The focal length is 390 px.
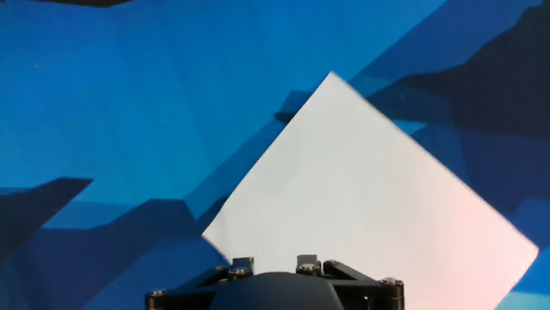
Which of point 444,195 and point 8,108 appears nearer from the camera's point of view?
point 8,108

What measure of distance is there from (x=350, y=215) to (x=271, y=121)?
12.5 centimetres

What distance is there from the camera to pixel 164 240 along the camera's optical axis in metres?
0.38

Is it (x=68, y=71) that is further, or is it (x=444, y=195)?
(x=444, y=195)

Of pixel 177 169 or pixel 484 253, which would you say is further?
pixel 484 253

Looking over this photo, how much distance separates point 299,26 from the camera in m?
0.38

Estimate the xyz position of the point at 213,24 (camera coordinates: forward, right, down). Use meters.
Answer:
(0.367, -0.061, -0.128)

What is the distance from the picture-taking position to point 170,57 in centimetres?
36.7

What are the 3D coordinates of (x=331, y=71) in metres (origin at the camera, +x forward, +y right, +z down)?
(0.382, 0.052, -0.088)

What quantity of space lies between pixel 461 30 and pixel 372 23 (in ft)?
0.30

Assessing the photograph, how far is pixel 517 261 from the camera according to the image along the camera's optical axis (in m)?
0.42

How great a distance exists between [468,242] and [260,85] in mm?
272

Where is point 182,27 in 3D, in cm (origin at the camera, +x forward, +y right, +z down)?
(36.5, -9.0, -12.5)

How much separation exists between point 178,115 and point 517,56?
34.8cm

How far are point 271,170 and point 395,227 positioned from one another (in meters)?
0.14

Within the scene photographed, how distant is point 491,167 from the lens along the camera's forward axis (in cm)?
40.7

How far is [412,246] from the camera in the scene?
0.41 m

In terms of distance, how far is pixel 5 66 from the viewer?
1.164 ft

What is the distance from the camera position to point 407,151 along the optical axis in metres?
0.40

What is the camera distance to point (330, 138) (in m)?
0.39

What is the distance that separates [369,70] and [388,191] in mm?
124
